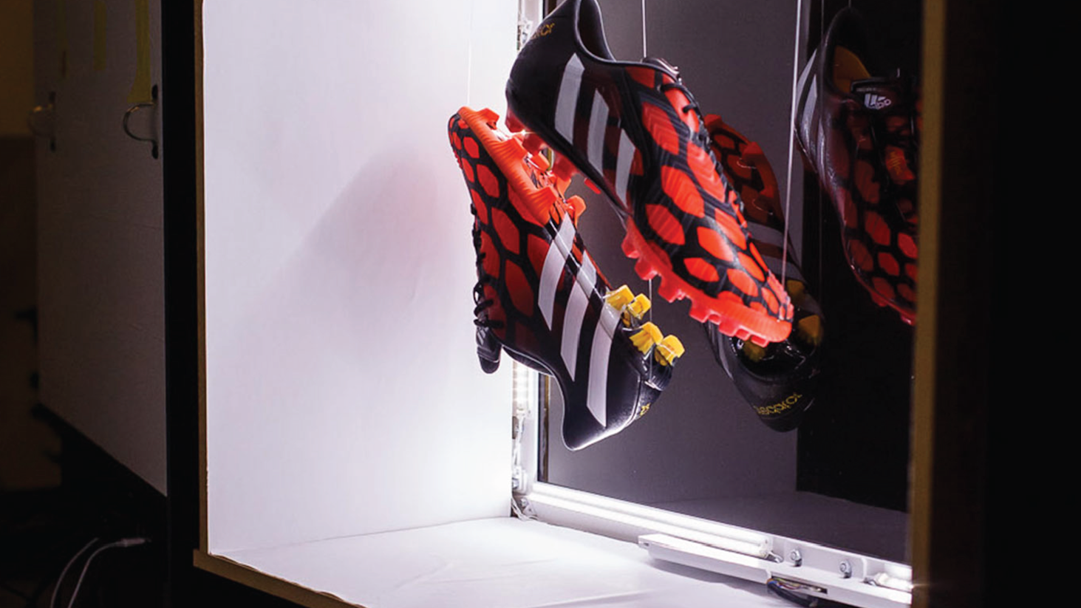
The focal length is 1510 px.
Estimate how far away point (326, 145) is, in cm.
121.5
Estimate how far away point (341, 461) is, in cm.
122.7
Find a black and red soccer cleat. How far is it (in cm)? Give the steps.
Pixel: (646, 168)
Endpoints: (540, 23), (776, 340)
Size in pixels = √((776 - 540)² + (340 - 23)²) = 395 px
Physical size ≈ 27.0 cm
Depth = focal length × physical size / size in pixels = 1510 × 27.0 / 395 = 103.2 cm
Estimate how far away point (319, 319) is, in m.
1.213
